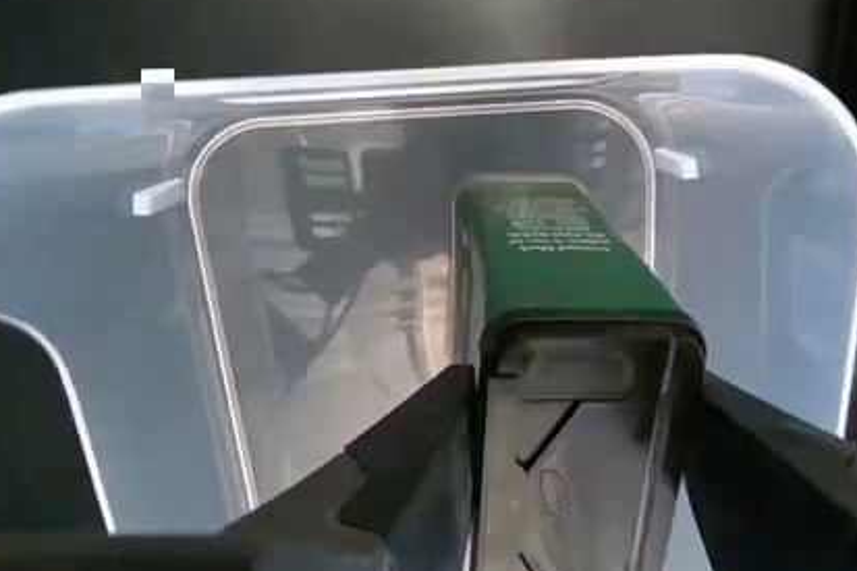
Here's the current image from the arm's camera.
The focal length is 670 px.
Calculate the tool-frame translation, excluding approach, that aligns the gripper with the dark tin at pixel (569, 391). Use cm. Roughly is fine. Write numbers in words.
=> left: zero centimetres, then up: one centimetre
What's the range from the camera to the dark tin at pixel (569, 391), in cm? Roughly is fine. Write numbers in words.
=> nine centimetres
